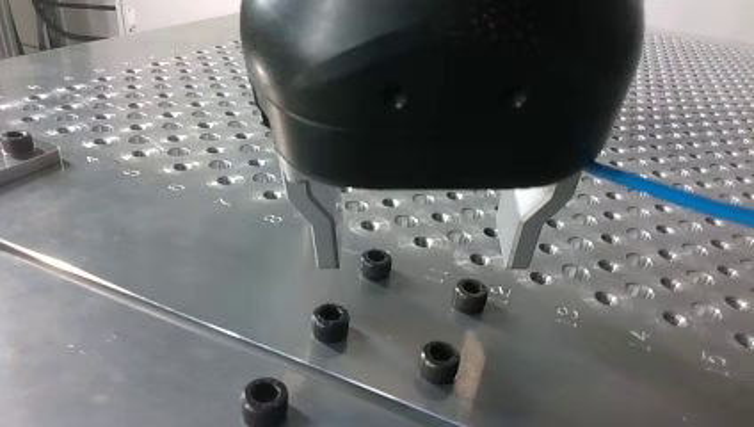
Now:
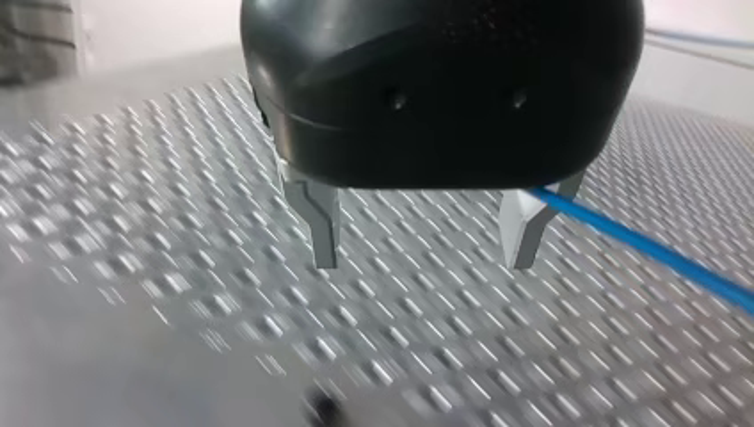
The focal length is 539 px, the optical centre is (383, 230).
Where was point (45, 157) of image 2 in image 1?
[73, 102]
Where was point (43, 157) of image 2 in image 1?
[72, 102]
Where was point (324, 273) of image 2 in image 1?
hidden
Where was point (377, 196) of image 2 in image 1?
hidden
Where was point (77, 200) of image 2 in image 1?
[105, 134]
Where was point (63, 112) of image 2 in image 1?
[92, 66]
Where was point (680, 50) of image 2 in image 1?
out of view
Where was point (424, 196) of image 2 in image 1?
hidden
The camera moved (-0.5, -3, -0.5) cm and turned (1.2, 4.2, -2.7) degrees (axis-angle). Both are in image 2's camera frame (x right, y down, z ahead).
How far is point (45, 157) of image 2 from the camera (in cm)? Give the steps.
Match in image 1: (73, 102)
Lens distortion: small
Without the rotation = (73, 102) rotated by (-1.2, -4.2, 2.7) degrees = (26, 92)
Parallax in y = 92 − 157 = -65 px
Pixels from centre = 92 − 230 = -138 px
Depth = (focal length × move down − pixels from centre × move ahead) ÷ parallax = (539 × (-3) − (-138) × (-0.5)) ÷ (-65) = (-1617 − 69) ÷ (-65) = -1686 ÷ (-65) = 25.9 cm
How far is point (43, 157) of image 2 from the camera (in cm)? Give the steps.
Match in image 1: (72, 102)
Lens distortion: small
Without the rotation = (72, 102) rotated by (-1.2, -4.2, 2.7) degrees = (25, 92)
Parallax in y = 92 − 157 = -65 px
Pixels from centre = 92 − 230 = -138 px
Depth = (focal length × move down − pixels from centre × move ahead) ÷ parallax = (539 × (-3) − (-138) × (-0.5)) ÷ (-65) = (-1617 − 69) ÷ (-65) = -1686 ÷ (-65) = 25.9 cm
